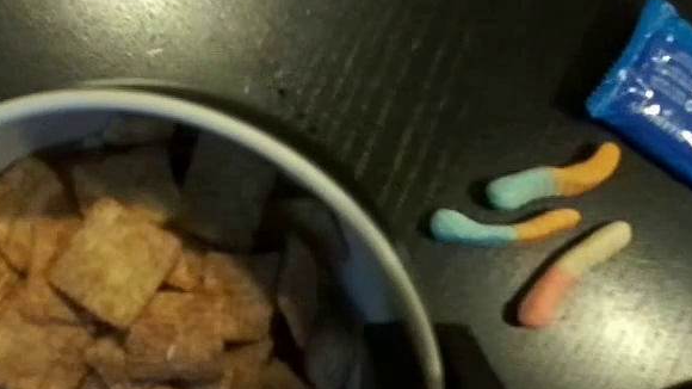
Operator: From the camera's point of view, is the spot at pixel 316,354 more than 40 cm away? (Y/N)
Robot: N
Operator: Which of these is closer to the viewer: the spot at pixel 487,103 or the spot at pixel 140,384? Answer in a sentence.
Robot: Depth-wise, of the spot at pixel 487,103 and the spot at pixel 140,384, the nearer is the spot at pixel 140,384.
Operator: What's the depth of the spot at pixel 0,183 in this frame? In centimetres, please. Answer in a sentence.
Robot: Relative to the camera, the spot at pixel 0,183 sits at a depth of 17.3 cm.
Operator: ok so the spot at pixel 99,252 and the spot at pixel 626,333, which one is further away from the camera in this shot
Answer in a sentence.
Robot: Of the pair the spot at pixel 99,252 and the spot at pixel 626,333, the one farther out is the spot at pixel 626,333.
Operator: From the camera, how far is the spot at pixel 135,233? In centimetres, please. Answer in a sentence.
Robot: Seen from the camera, the spot at pixel 135,233 lies at a depth of 17.2 cm.
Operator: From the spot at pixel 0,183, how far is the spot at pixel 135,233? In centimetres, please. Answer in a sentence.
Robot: The distance from the spot at pixel 0,183 to the spot at pixel 135,233 is 2.9 cm.
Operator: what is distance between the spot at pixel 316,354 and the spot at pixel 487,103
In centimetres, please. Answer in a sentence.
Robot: In the real scene, the spot at pixel 316,354 and the spot at pixel 487,103 are separated by 17.4 cm, point to point.
